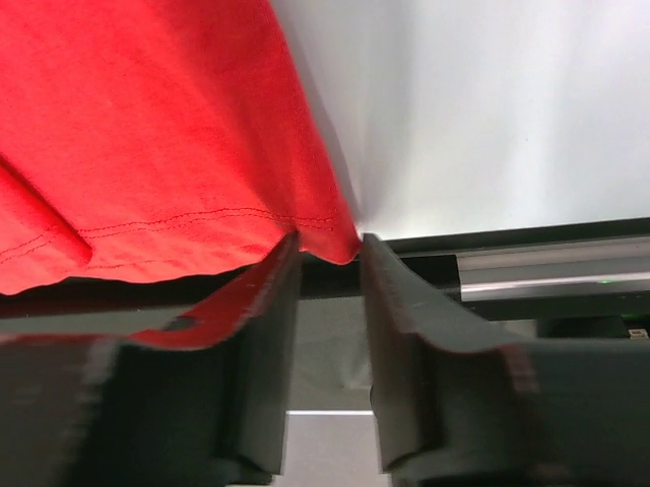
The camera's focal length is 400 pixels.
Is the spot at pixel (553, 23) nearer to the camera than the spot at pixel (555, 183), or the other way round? The spot at pixel (553, 23).
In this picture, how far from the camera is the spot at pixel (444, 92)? Approx. 5 inches.
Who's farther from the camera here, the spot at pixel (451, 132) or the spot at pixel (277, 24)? The spot at pixel (451, 132).
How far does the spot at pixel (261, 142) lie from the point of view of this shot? Approx. 5 inches.
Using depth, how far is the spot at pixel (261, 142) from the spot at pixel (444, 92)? Approx. 2 inches.
